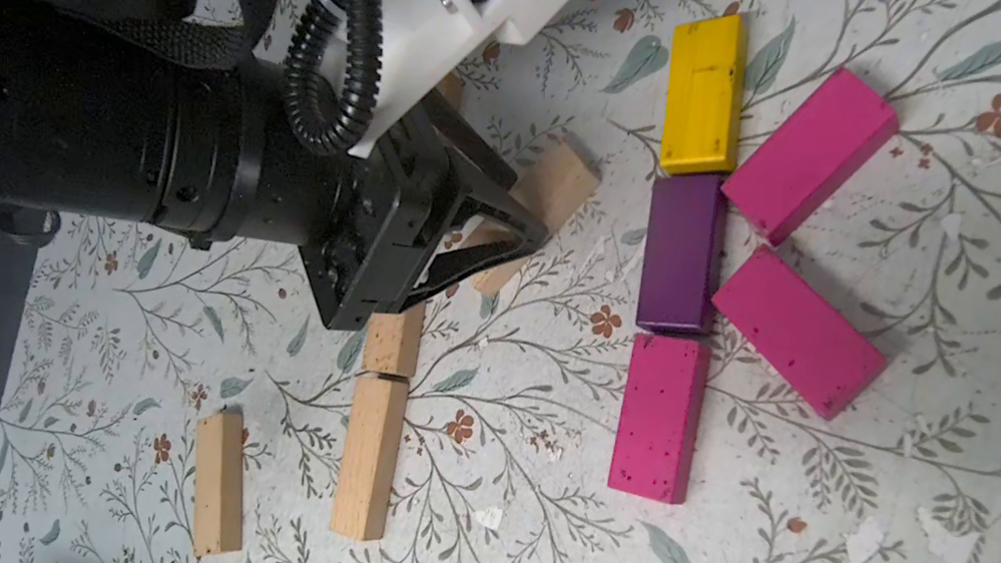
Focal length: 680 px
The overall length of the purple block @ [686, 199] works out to 62 mm.
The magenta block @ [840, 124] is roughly 31 mm across.
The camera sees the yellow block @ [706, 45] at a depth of 284 mm.
